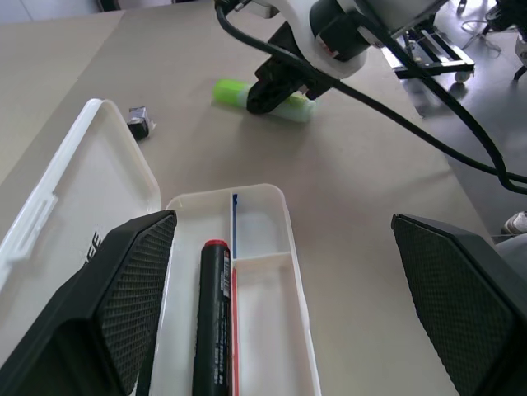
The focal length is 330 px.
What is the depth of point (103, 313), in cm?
5.7
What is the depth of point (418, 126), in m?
0.257
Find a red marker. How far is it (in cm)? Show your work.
Pixel: (212, 322)
Edges: (198, 318), (230, 318)
Apparent span = 230 - 198 = 32 px
Physical span ~ 1.6 cm
Depth = focal length * physical span / apparent span = 330 * 1.6 / 32 = 16.5 cm
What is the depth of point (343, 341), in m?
0.155
